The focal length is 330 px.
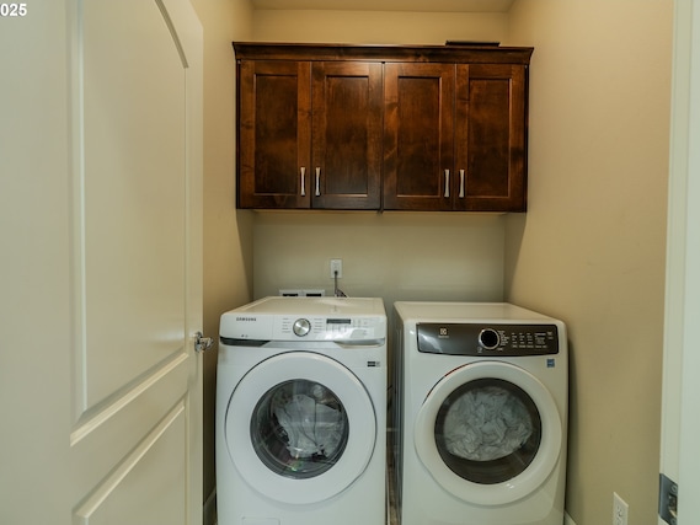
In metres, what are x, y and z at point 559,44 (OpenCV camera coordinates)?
(0.95, -0.99, 1.44)

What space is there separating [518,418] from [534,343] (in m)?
0.34

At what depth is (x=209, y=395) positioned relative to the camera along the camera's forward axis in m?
1.48

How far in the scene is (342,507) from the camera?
4.22 ft

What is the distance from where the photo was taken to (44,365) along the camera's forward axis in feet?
1.69

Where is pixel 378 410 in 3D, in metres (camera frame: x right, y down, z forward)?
(0.11, 0.58, 1.28)

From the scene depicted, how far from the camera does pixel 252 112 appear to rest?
1714 millimetres

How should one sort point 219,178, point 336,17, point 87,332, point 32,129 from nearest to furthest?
1. point 32,129
2. point 87,332
3. point 219,178
4. point 336,17

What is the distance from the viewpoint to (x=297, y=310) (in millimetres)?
1427

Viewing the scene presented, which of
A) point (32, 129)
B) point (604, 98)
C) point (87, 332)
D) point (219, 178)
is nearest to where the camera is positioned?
point (32, 129)

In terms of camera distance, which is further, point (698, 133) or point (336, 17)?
point (336, 17)

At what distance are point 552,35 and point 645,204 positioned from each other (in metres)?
1.02

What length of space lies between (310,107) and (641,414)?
1.85m

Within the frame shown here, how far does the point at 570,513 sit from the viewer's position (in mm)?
1317

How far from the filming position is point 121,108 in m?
0.70

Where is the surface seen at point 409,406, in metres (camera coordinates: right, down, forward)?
(0.24, 0.57, 1.28)

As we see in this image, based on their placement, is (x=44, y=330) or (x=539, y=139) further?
(x=539, y=139)

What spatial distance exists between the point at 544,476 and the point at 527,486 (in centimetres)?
8

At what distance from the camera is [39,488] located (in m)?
0.50

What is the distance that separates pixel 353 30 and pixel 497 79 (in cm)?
96

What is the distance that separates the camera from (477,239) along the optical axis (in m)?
2.04

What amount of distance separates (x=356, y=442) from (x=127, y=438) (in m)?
0.80
